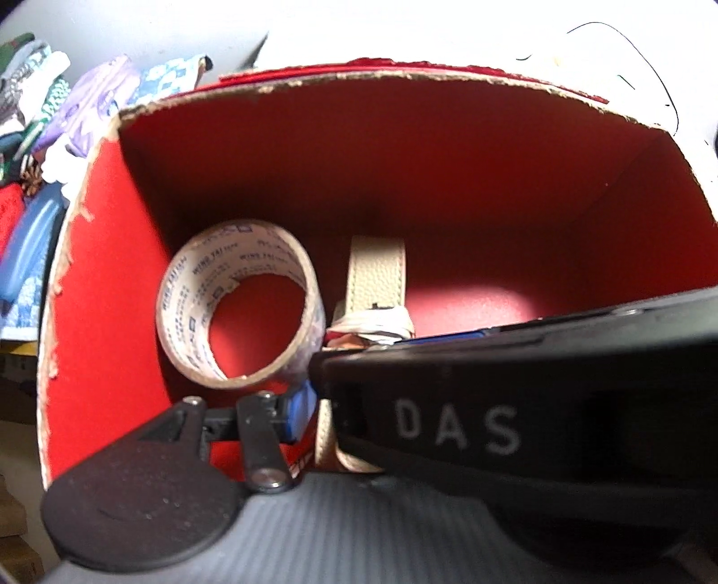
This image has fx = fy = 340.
Input: Find the distance between the strap at (377, 274) and the camera. (Unit: cm)
Output: 17.3
Input: Which of the two, the roll at (242, 301) or the box wall at (98, 279), is further from the camera?
Output: roll
Input: Compute the depth of the point at (596, 173) in camera coordinates. (Unit: cm)
Output: 16.2
Input: Work out which of the point at (362, 81) and the point at (544, 200) is closer to the camera.
Output: point at (362, 81)
Input: how far away is the point at (419, 171) from the camera in this shot
(Unit: cm)
Output: 15.9
Input: Could you tell me how far apart the roll at (242, 301) and the box wall at (98, 279) really are? (Unit: cm)
Output: 11.0
Input: How far into the scene is the point at (407, 84), counting from the camera? (Unit: cm)
Output: 10.9
